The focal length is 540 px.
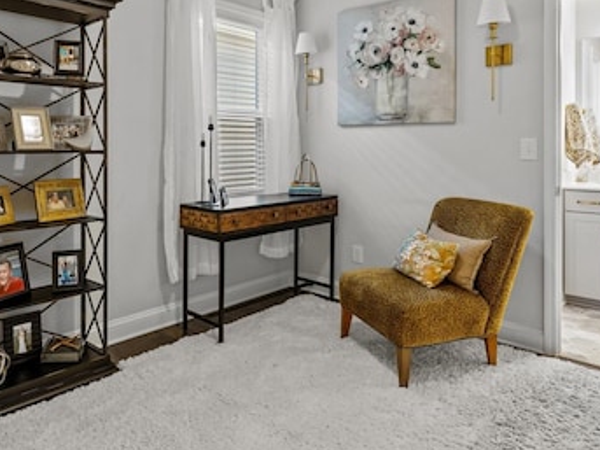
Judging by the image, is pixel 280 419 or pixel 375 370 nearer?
pixel 280 419

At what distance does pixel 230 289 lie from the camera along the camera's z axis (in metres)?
3.92

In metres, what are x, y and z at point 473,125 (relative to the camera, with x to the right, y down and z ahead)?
(1.06, -0.64, 3.49)

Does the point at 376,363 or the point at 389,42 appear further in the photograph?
the point at 389,42

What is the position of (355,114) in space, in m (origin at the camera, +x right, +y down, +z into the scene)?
(0.40, -0.82, 3.98)

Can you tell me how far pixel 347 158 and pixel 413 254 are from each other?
127 cm

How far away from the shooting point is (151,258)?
333 cm

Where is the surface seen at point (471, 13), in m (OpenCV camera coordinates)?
(1.05, -1.33, 3.41)

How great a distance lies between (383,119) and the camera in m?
3.85

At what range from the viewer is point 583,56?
4.56 metres

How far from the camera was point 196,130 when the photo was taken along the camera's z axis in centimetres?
339

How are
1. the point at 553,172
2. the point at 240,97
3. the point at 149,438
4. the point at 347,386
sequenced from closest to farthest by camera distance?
the point at 149,438 < the point at 347,386 < the point at 553,172 < the point at 240,97

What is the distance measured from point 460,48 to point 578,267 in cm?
195

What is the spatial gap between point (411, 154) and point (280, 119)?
3.26 feet

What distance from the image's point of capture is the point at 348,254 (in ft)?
13.7

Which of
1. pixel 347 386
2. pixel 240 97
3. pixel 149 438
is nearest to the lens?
pixel 149 438

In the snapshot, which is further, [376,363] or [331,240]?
[331,240]

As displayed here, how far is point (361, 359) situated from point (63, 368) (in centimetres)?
153

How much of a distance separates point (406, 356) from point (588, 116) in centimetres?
301

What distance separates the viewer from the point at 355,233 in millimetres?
4119

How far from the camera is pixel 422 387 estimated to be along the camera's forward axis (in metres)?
2.75

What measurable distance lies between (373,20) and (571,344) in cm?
244

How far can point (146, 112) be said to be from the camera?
316 cm
